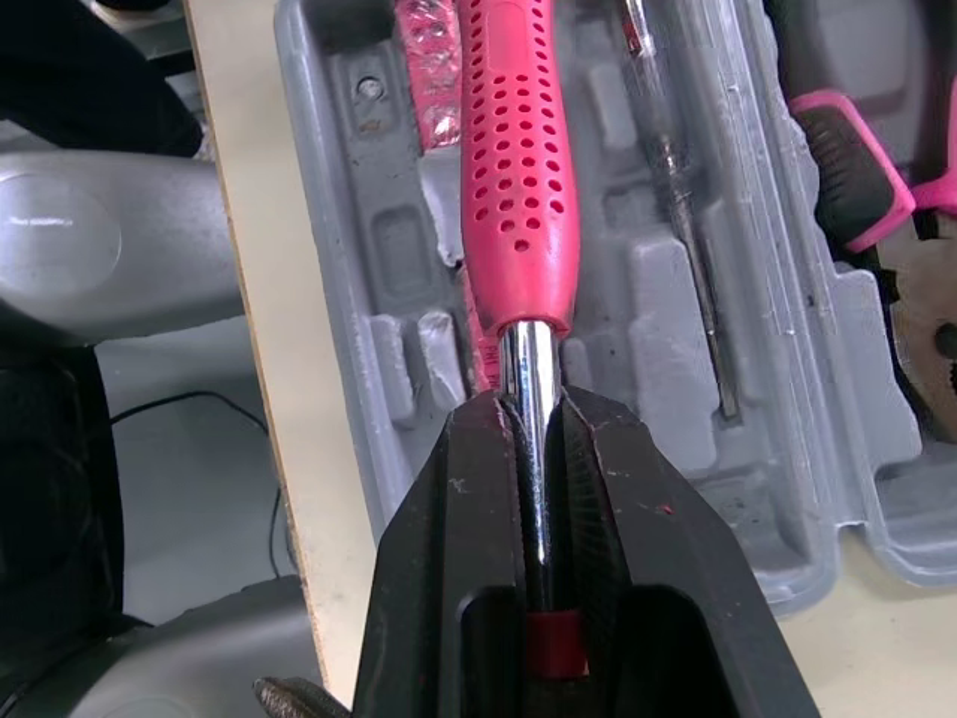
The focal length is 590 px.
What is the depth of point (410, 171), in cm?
17.2
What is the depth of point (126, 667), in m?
0.279
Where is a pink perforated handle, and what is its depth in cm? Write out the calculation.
Location: (519, 198)
Opposite edges: (463, 167), (572, 166)
Apparent span = √((572 - 463)² + (167 - 166)²) = 109 px
Real span ≈ 2.1 cm
Depth = focal length × real span / apparent span = 590 × 2.1 / 109 = 11.4 cm
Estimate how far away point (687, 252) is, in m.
0.157
